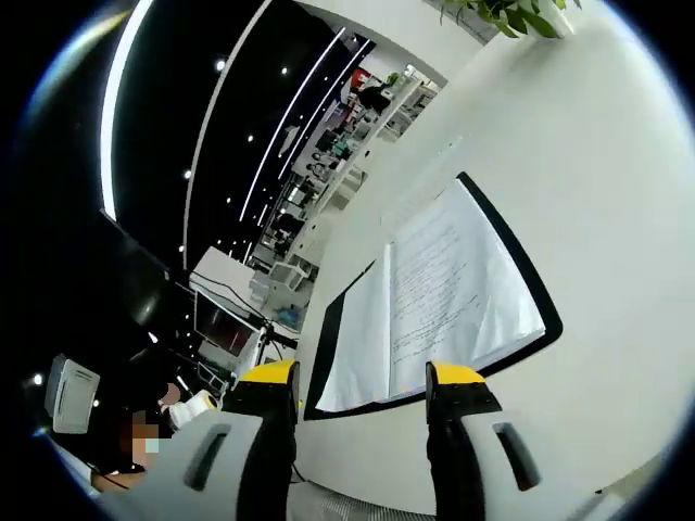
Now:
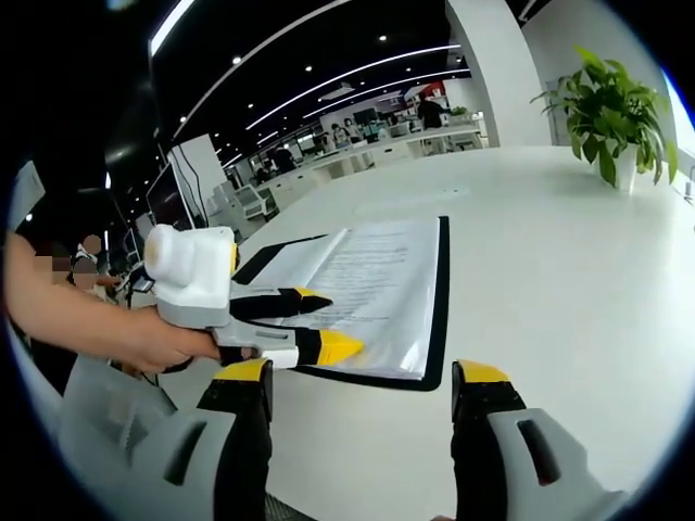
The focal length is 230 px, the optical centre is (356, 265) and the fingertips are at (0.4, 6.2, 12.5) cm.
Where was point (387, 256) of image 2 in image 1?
[441, 244]
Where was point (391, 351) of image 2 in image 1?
[502, 325]
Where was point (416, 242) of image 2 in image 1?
[456, 214]
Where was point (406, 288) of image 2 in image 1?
[476, 259]
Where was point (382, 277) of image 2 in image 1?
[450, 265]
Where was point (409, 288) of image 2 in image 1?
[480, 257]
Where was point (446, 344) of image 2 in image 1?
[545, 286]
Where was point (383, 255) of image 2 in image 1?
[438, 245]
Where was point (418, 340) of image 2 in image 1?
[522, 298]
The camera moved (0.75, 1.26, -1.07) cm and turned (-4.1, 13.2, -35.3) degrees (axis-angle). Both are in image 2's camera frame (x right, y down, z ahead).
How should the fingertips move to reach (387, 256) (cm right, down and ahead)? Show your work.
Same point in image 1: (441, 244)
Lens distortion: small
Corrected for the turn = (441, 244) rotated by (4.1, -13.2, 35.3) degrees = (389, 265)
Parallax in y = 265 - 256 = 9 px, too small to triangulate
Depth by eye ≈ 33.2 cm
Right of the camera = (x - centre x) × depth / focal length = (387 - 356) × 33.2 / 230 = 4.5 cm
Down from the camera = (y - centre y) × depth / focal length = (256 - 265) × 33.2 / 230 = -1.3 cm
From the fingertips = (right, down, depth) - fingertips = (4.5, -1.3, 33.2) - (0.4, 6.2, 12.5) = (4.1, -7.5, 20.7) cm
Between the fingers? no
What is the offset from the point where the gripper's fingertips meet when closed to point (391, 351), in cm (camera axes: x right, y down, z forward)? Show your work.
Same point in image 1: (502, 325)
Lens distortion: too large to triangulate
Depth by eye ≈ 18.9 cm
Right of the camera ≈ 3.0 cm
Down from the camera ≈ 7.5 cm
From the fingertips = (right, down, depth) - fingertips = (3.0, 7.5, 18.9) - (0.4, 6.2, 12.5) = (2.6, 1.3, 6.4) cm
Between the fingers? no
